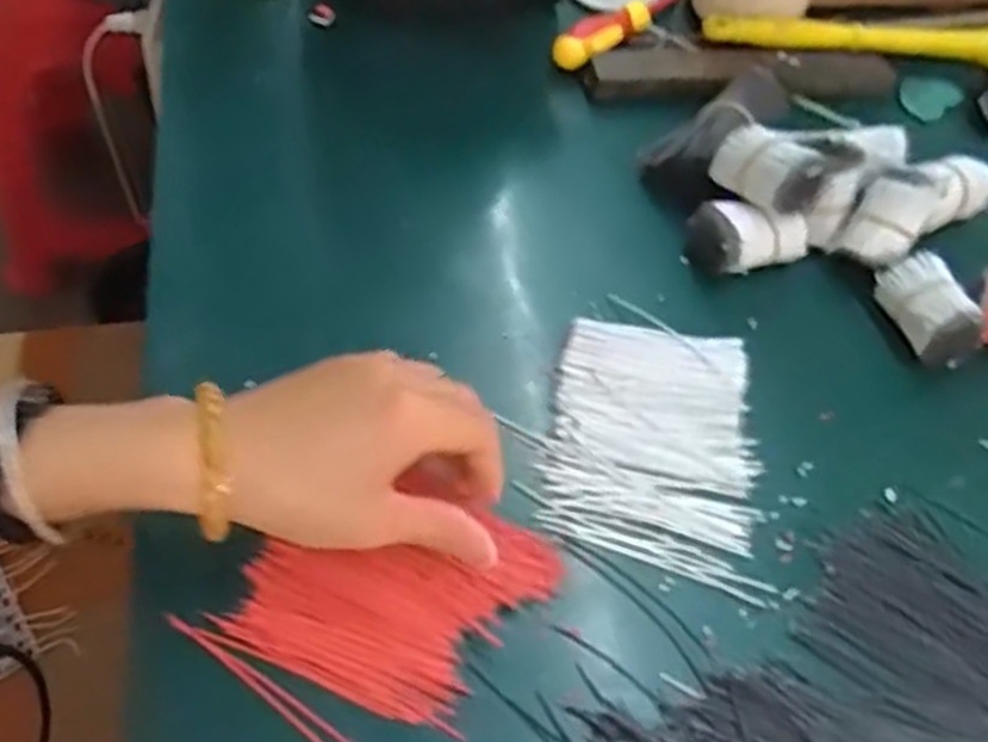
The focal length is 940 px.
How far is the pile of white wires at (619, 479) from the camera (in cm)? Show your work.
Edge pixels: (576, 319), (763, 605)
True span ≈ 15.4 cm
Span in pixels = sqrt((763 - 576)^2 + (605 - 319)^2) = 342 px
Depth = focal length * true span / span in pixels = 940 * 15.4 / 342 = 42.3 cm
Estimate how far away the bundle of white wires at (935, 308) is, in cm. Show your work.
Edge pixels: (896, 262), (966, 357)
True span ≈ 5.8 cm
Span in pixels = sqrt((966 - 896)^2 + (357 - 262)^2) = 118 px
Depth = focal length * true span / span in pixels = 940 * 5.8 / 118 = 46.2 cm
